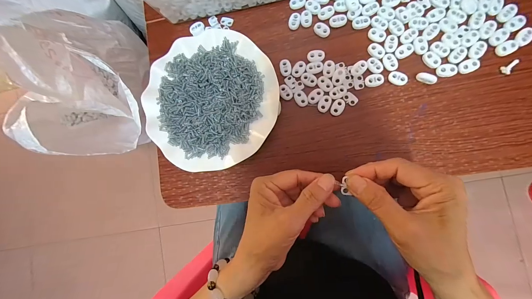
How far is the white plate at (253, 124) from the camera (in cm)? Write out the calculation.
Opposite edges: (211, 28), (211, 171)
Real size ≈ 19.3 cm
Size in pixels = 171 − 28 = 143 px
Focal length ≈ 230 px
Depth = focal length × real size ÷ size in pixels = 230 × 19.3 ÷ 143 = 31.0 cm
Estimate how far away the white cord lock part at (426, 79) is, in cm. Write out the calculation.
Opposite edges: (416, 75), (437, 81)
Real size ≈ 2.7 cm
Size in pixels = √((437 − 416)² + (81 − 75)²) = 22 px
Depth = focal length × real size ÷ size in pixels = 230 × 2.7 ÷ 22 = 28.2 cm
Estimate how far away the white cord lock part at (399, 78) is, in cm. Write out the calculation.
Opposite edges: (387, 78), (408, 78)
Real size ≈ 2.6 cm
Size in pixels = 408 − 387 = 21 px
Depth = focal length × real size ÷ size in pixels = 230 × 2.6 ÷ 21 = 28.5 cm
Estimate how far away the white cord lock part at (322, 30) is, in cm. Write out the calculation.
Opposite edges: (313, 29), (330, 29)
Real size ≈ 2.3 cm
Size in pixels = 330 − 313 = 17 px
Depth = focal length × real size ÷ size in pixels = 230 × 2.3 ÷ 17 = 31.1 cm
